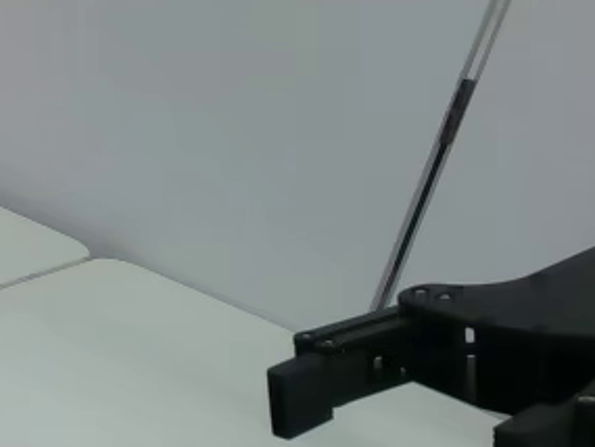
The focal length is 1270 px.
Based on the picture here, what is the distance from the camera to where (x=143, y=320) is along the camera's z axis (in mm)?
791

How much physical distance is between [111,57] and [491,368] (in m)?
0.56

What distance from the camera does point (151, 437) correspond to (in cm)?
62.4

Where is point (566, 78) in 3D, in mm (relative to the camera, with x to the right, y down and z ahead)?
(164, -88, 822)

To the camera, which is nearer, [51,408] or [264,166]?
[51,408]

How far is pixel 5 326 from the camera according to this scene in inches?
27.49

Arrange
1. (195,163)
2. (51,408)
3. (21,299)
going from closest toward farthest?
1. (51,408)
2. (21,299)
3. (195,163)

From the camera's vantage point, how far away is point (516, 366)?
0.38 meters

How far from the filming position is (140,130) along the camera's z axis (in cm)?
89.5

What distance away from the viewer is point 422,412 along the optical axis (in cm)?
81.0

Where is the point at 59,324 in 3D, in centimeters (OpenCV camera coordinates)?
(-13.8, 5.9, 73.1)

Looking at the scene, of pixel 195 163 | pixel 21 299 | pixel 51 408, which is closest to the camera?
pixel 51 408

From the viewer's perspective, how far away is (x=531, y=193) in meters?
0.83

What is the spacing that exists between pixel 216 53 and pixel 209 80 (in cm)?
1.9

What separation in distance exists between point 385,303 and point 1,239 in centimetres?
26.3

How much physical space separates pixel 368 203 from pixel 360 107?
63mm

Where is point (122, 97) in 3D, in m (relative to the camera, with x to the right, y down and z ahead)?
(-0.123, -0.089, 0.896)

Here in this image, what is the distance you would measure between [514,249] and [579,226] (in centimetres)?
4.1

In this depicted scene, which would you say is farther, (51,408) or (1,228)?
(1,228)

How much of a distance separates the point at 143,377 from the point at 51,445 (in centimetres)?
12.7

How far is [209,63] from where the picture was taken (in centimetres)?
87.6

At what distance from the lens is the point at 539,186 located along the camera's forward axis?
834mm

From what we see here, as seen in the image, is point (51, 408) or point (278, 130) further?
point (278, 130)
